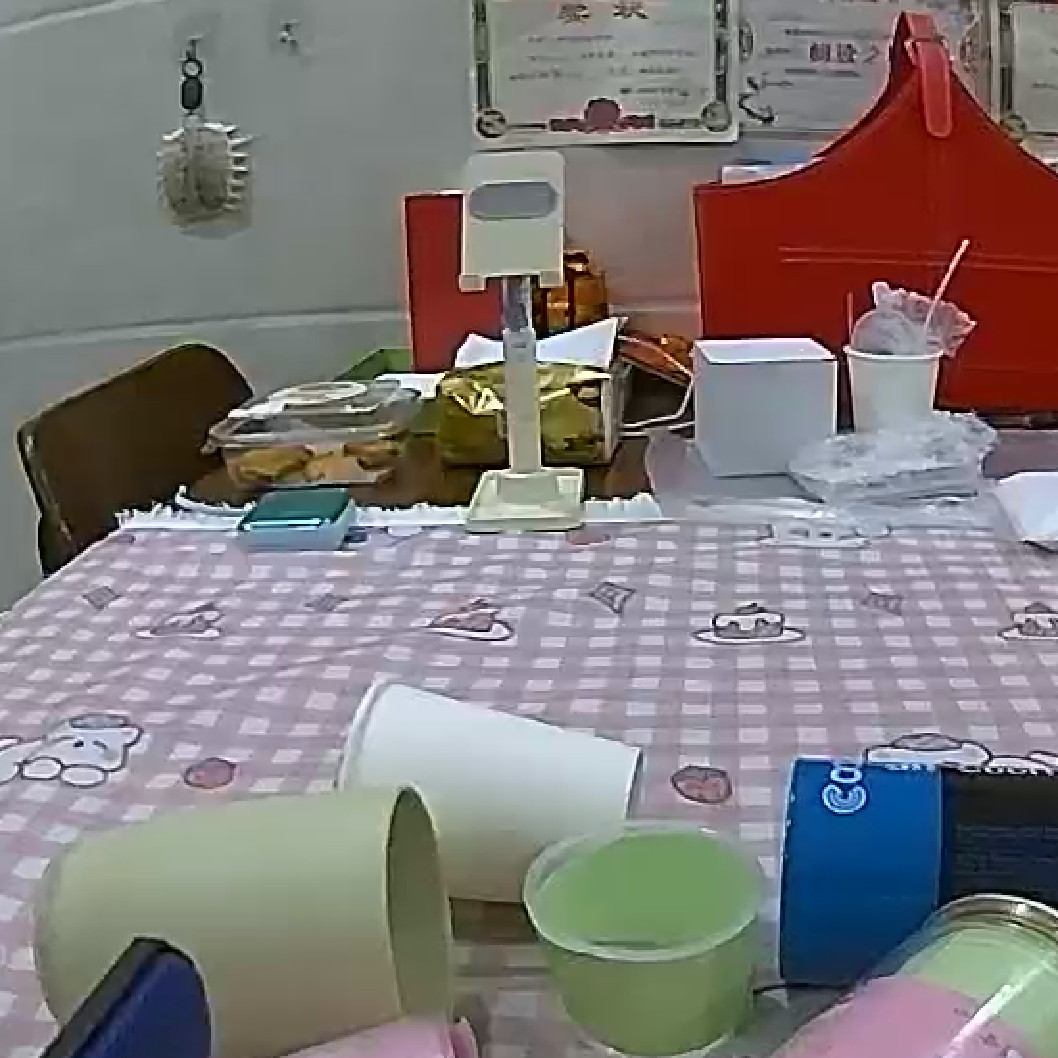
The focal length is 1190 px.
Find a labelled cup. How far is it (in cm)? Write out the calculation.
Pixel: (511, 784)
Endpoints: (337, 766), (595, 835)
Size in pixels = √((595 − 337)² + (835 − 766)²) = 267 px
Actual size ≈ 7.8 cm
Depth = focal length × actual size ÷ size in pixels = 1190 × 7.8 ÷ 267 = 34.8 cm
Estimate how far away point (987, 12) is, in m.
1.04
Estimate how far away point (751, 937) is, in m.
0.29
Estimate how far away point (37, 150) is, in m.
1.12
